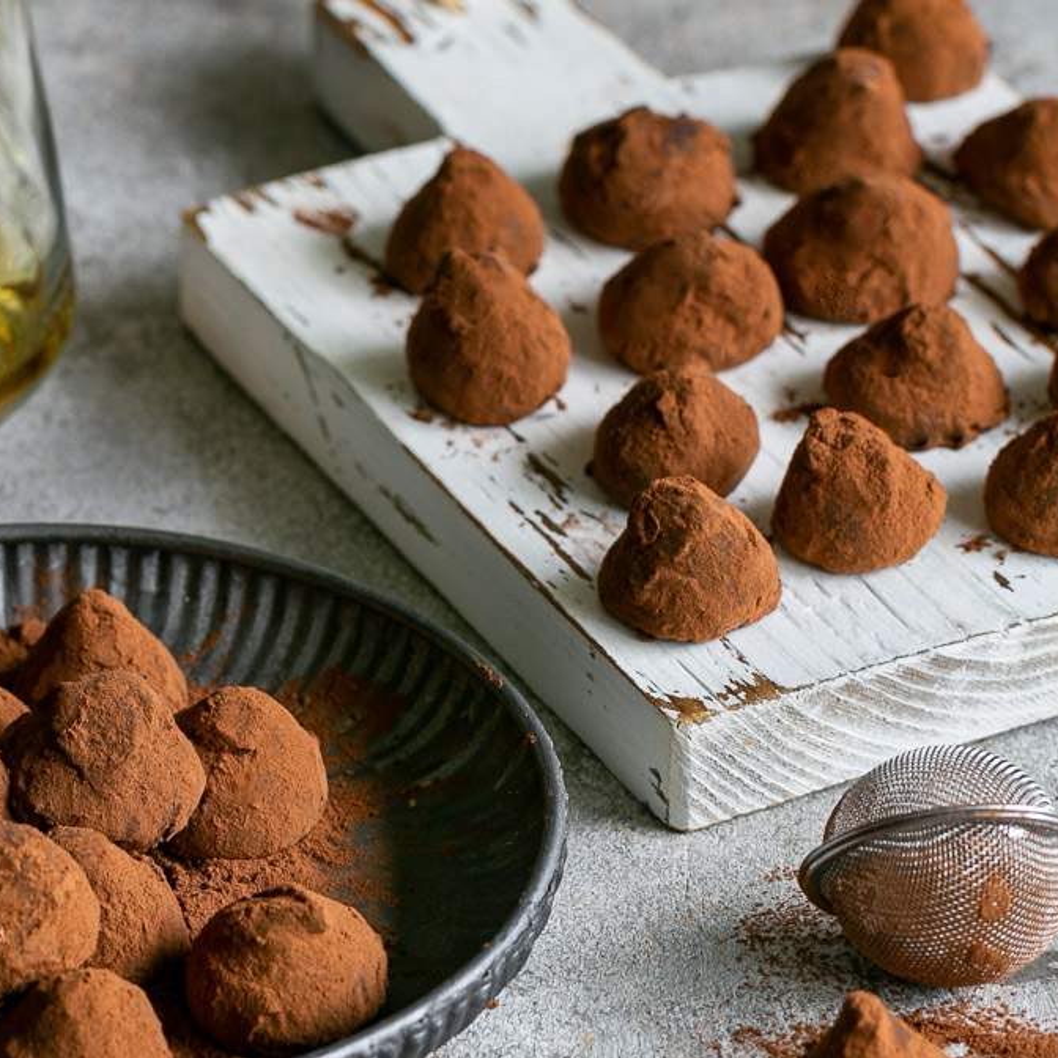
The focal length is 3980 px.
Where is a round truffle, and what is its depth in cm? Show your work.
Location: (284, 973)
Edge pixels: (186, 986), (386, 959)
Size in the image = sqrt((386 - 186)**2 + (986 - 959)**2) = 202 px
Physical size ~ 3.1 cm
Distance from the camera = focal length * physical size / size in the image = 3980 * 3.1 / 202 = 61.1 cm
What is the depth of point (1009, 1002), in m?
0.65
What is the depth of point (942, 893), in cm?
63.6
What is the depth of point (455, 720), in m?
0.68
